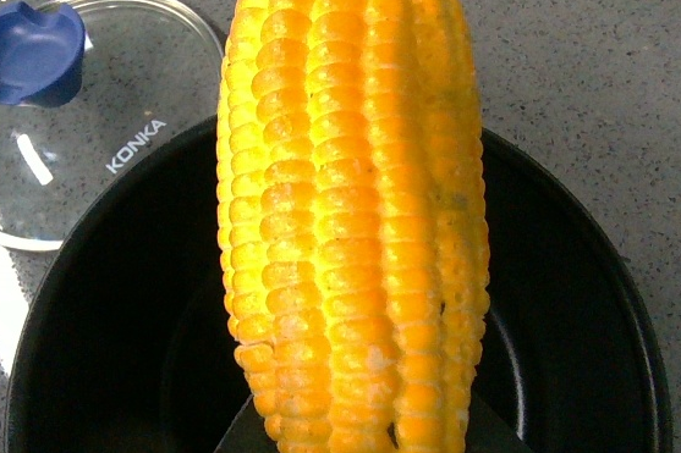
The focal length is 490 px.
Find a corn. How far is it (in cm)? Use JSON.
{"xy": [353, 230], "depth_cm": 6.9}
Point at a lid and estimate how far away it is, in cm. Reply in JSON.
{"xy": [71, 86], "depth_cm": 22.7}
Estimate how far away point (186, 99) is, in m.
0.27
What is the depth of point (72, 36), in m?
0.22
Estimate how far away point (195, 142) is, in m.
0.16
